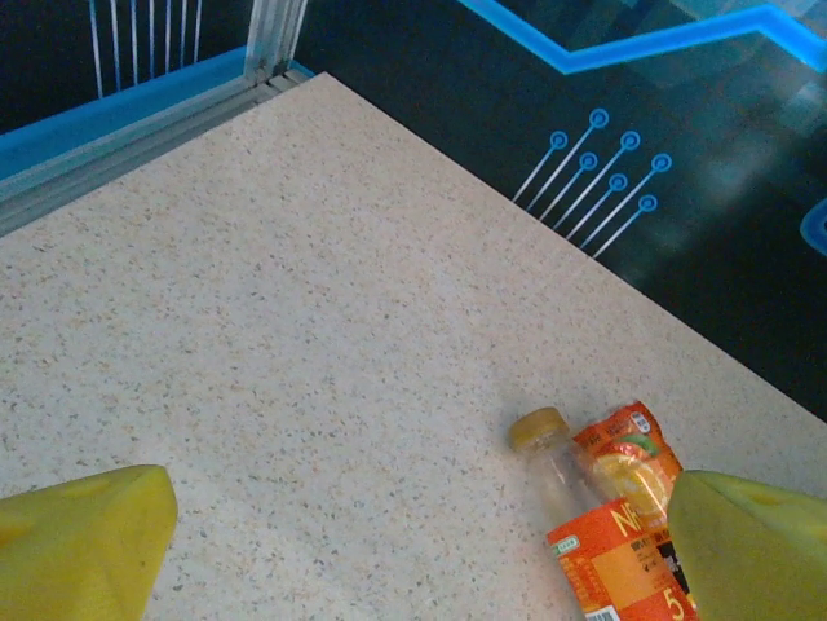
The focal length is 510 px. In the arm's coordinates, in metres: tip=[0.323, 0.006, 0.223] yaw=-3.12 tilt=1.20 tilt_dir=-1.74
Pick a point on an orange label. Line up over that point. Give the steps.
Orange label: at (583, 522)
Where the gripper would land: below the picture
Error right in the picture ~ 0.186 m
Error up in the picture ~ 0.062 m
Picture right, in the arm's axes = (cos(yaw), sin(yaw)) = (cos(-3.12), sin(-3.12)) = (-1.000, -0.022)
Picture up, in the arm's axes = (-sin(yaw), cos(yaw)) = (0.022, -1.000)
Move = error right * picture right + error up * picture up = 0.186 * (-1.000, -0.022) + 0.062 * (0.022, -1.000) = (-0.185, -0.066) m
Goal = tip + move = (0.323, 0.006) + (-0.185, -0.066) = (0.138, -0.060) m
Length of the move = sqrt((-0.185)**2 + (-0.066)**2) = 0.196 m
Lined up before moving (within 0.02 m)? 0.196 >= 0.02, so no
